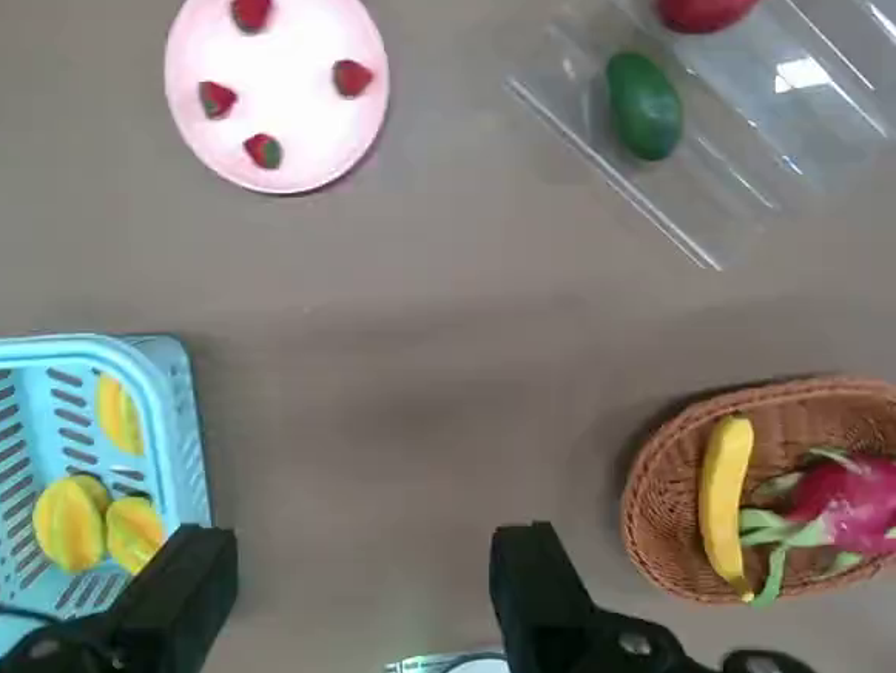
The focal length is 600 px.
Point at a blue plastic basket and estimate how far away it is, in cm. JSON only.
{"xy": [3, 425], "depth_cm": 57.4}
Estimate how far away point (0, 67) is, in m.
0.54
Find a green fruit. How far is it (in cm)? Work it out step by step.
Location: (646, 110)
Edge pixels: (637, 55), (655, 160)
Size in pixels = √((655 − 637)² + (160 − 55)²) = 107 px
Real size ≈ 8.9 cm
Depth = focal length × real size ÷ size in pixels = 600 × 8.9 ÷ 107 = 49.9 cm
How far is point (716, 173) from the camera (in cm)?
59.7
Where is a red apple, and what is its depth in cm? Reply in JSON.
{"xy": [696, 0], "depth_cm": 41.9}
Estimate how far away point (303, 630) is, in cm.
70.0
